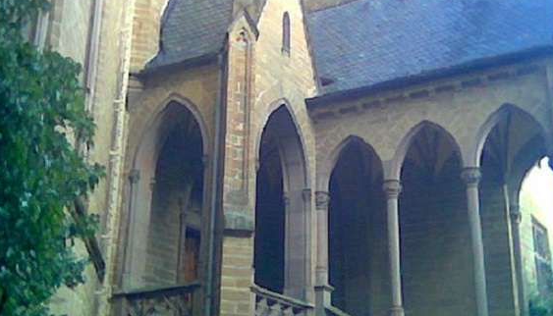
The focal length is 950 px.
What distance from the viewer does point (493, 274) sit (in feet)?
54.9

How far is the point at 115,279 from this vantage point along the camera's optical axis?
1409cm

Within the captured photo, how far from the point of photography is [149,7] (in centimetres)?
1651

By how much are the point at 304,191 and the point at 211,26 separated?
3288mm

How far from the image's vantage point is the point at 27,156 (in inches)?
199

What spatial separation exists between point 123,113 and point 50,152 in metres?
9.65

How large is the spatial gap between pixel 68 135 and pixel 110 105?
4023 mm

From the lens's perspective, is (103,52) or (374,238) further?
(374,238)

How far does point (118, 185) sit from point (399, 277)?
15.4 feet

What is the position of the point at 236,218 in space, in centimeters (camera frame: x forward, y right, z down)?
(1268, -54, 80)

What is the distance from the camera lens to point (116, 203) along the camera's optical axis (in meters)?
14.5

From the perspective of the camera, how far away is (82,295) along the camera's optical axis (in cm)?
1173

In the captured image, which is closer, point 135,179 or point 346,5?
point 135,179

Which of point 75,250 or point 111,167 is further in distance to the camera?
point 111,167

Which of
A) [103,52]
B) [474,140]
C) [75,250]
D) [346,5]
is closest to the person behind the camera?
[75,250]

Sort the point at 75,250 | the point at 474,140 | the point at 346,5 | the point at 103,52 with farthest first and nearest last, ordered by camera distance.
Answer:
the point at 346,5, the point at 474,140, the point at 103,52, the point at 75,250

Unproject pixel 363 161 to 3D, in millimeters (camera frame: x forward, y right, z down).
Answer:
(17694, 1628, 64)

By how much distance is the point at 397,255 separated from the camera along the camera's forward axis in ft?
50.0

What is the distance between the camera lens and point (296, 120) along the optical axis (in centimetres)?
1575

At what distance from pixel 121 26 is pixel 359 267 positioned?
6137 mm

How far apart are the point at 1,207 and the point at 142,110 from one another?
10616mm

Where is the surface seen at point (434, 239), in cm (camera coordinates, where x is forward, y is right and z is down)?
(1735, 289, 150)

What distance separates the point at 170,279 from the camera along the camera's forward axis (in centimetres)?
1553
